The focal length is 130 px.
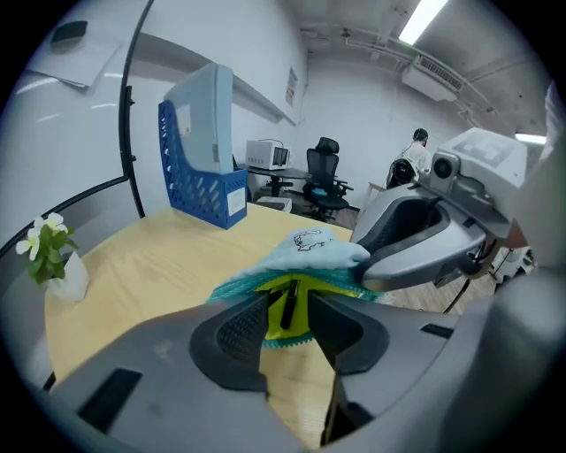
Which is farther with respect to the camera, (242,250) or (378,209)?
(242,250)

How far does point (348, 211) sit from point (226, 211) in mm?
2747

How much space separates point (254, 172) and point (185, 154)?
2.761 feet

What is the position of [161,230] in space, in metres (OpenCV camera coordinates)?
(-0.300, 0.009, 0.257)

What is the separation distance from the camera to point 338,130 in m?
2.133

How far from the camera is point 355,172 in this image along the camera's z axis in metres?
2.356

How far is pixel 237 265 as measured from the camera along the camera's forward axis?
21.9cm

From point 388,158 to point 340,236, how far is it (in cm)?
282.2

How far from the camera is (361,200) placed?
8.305 ft

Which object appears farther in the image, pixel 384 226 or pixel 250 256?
pixel 250 256

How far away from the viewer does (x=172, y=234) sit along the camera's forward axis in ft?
0.840

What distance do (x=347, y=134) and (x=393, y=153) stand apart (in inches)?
37.84

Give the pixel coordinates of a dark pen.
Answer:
[287, 305]

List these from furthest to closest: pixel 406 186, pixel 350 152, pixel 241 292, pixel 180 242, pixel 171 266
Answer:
pixel 350 152, pixel 180 242, pixel 171 266, pixel 406 186, pixel 241 292

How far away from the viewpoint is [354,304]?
0.062 m

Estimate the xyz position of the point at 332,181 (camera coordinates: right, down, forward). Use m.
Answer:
(0.697, -0.654, 1.823)

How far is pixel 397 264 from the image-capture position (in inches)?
2.45

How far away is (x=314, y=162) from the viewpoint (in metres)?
1.668
